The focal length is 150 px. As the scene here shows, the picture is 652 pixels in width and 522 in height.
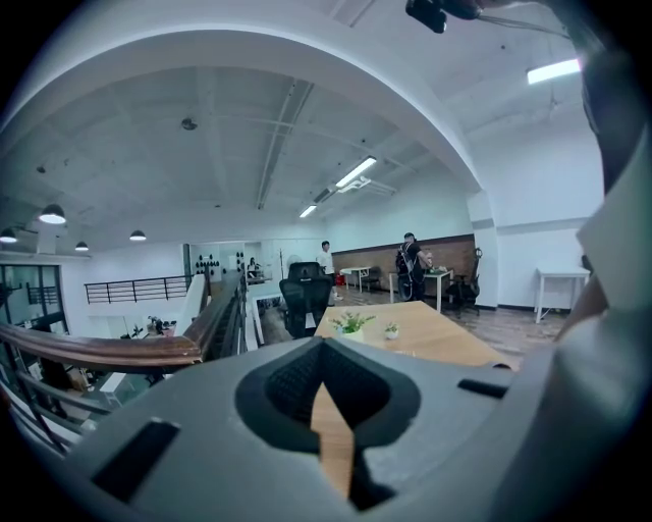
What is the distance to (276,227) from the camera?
209.72 inches

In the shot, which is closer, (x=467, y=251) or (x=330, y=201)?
(x=467, y=251)

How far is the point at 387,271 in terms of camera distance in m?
4.463

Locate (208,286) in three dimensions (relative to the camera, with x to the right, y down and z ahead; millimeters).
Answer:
(-4162, 927, 4677)

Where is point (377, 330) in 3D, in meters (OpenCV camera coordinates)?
(0.287, 0.388, 0.788)

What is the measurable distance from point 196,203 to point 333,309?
598.5 cm

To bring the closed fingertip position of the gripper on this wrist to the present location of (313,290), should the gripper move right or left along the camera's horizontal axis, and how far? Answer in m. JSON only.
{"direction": "left", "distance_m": 0.127}

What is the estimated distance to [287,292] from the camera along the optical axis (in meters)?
1.454

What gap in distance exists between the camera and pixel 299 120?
1.956 m

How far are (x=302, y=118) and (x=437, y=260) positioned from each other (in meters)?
3.908

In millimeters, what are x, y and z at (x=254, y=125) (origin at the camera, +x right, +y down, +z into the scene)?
(-1220, -2314, 1995)

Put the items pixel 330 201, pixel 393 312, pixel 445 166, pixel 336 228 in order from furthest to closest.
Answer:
pixel 336 228
pixel 330 201
pixel 445 166
pixel 393 312

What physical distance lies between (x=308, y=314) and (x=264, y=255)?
13.322ft

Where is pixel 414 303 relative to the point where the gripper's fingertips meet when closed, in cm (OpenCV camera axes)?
(72.3, 29.7, 104.1)

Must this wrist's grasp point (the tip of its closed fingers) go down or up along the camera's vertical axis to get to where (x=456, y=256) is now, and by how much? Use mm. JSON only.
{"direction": "up", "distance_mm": 151}

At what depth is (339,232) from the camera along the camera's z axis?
6.128m

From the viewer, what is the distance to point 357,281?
541.1 centimetres

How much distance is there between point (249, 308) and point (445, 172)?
535.1cm

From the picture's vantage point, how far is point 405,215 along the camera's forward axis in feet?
11.996

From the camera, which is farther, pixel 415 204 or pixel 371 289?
pixel 371 289

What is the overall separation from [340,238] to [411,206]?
3088 mm

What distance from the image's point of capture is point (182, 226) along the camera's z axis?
4033 mm

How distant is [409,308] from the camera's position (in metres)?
1.060

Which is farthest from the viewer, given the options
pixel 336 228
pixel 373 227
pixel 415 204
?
pixel 336 228

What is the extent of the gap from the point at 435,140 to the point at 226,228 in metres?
5.711

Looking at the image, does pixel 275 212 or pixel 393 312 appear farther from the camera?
pixel 275 212

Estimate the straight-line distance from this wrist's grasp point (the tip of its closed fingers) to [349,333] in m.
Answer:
0.607
